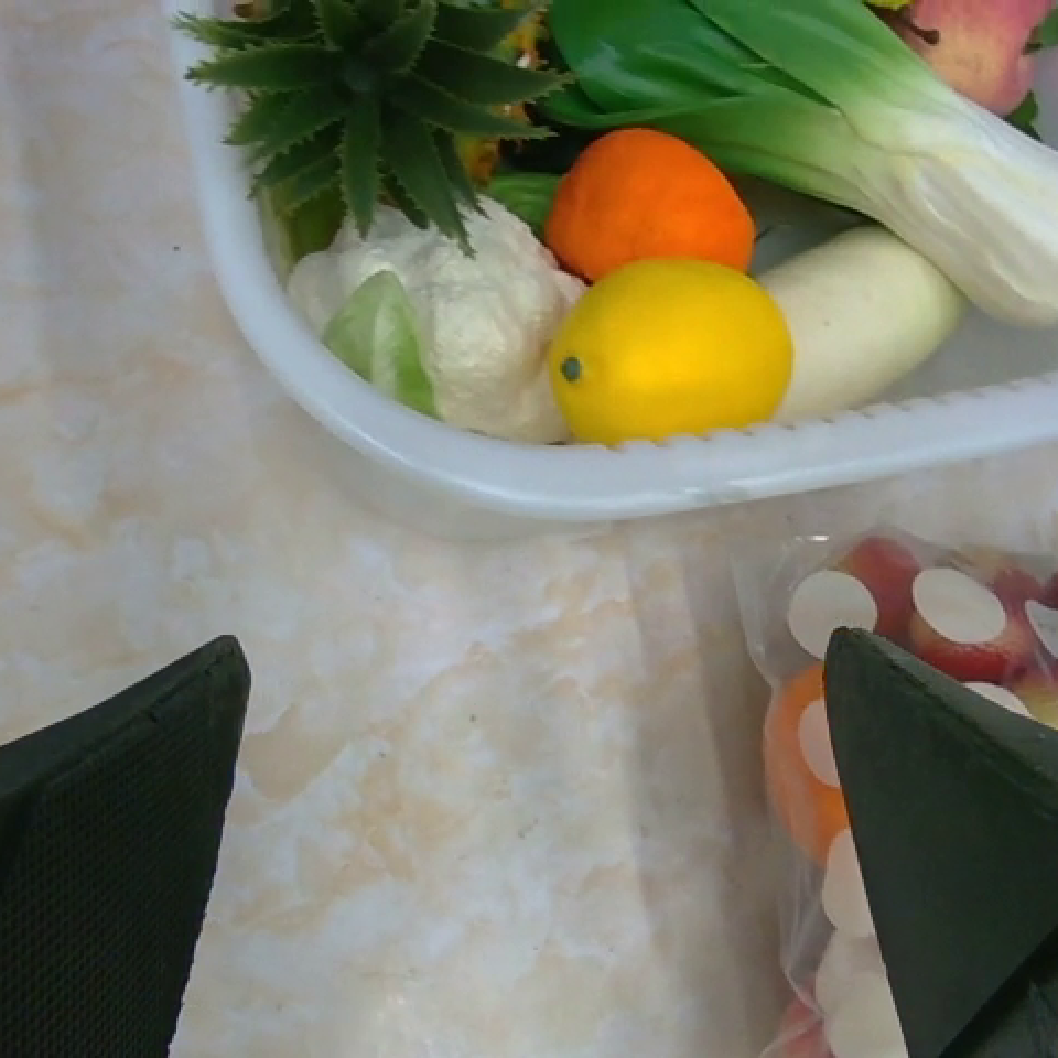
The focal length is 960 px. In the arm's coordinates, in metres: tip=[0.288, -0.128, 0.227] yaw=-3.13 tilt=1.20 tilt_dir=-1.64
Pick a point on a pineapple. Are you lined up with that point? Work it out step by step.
Pineapple: pixel (386, 82)
Going straight down, the gripper lands at: (424, 766)
Gap right in the picture: about -0.030 m
Gap up in the picture: about 0.165 m
Picture right, in the arm's axes = (cos(yaw), sin(yaw)) = (cos(-3.13), sin(-3.13)) = (-1.000, -0.012)
Picture up, in the arm's axes = (-sin(yaw), cos(yaw)) = (0.012, -1.000)
Move = gap right * picture right + gap up * picture up = -0.030 * (-1.000, -0.012) + 0.165 * (0.012, -1.000) = (0.032, -0.165) m
New position = tip + move = (0.288, -0.128) + (0.032, -0.165) = (0.320, -0.293) m
Length of the move = sqrt(0.032^2 + (-0.165)^2) = 0.168 m
Lined up (within 0.02 m)? 0.168 >= 0.02, so no
